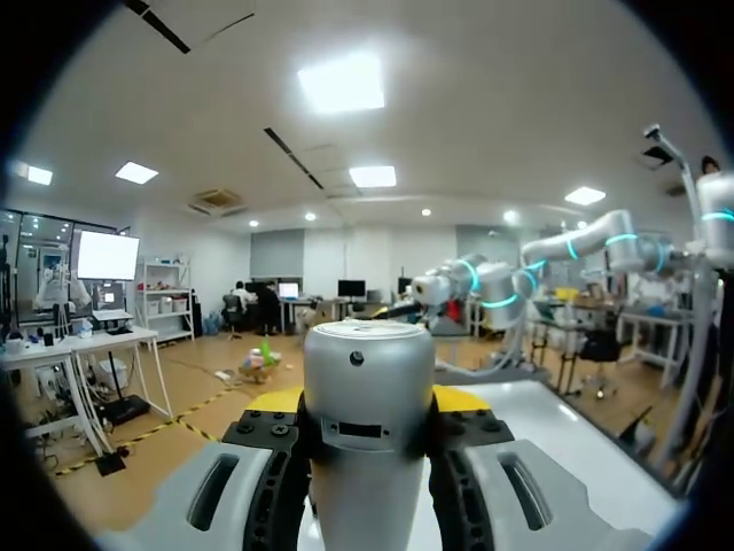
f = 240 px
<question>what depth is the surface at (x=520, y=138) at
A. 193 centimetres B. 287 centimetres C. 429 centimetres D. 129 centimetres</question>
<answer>A</answer>
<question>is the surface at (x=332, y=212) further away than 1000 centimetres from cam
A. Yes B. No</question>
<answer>B</answer>
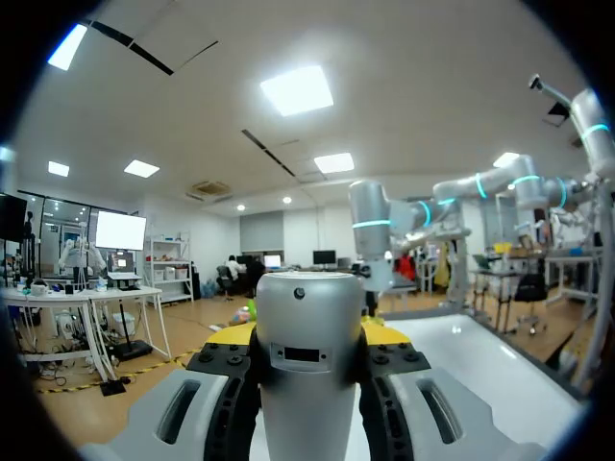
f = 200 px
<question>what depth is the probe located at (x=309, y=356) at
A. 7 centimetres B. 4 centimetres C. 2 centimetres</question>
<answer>A</answer>
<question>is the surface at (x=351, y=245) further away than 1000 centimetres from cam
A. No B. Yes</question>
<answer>A</answer>
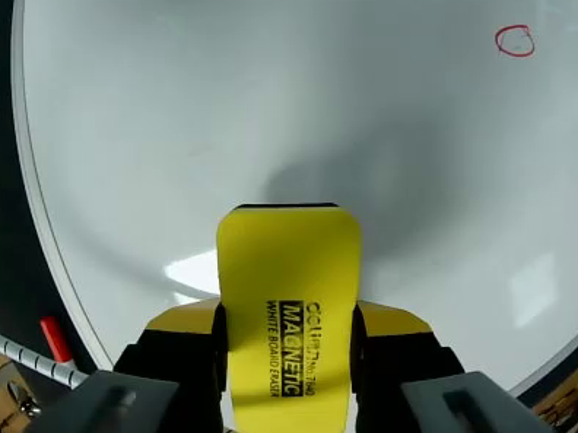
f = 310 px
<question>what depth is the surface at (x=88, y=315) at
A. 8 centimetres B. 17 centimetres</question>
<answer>B</answer>
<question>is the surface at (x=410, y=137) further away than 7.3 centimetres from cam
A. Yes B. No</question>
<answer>A</answer>
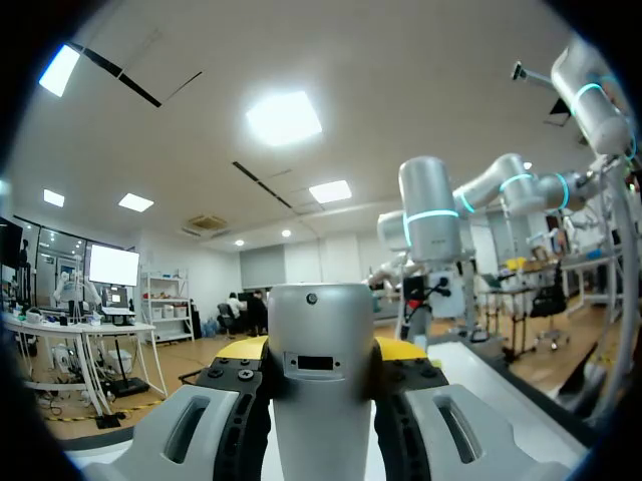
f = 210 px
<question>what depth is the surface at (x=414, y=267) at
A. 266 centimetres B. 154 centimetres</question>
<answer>B</answer>
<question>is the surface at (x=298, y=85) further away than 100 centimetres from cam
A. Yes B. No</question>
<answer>A</answer>
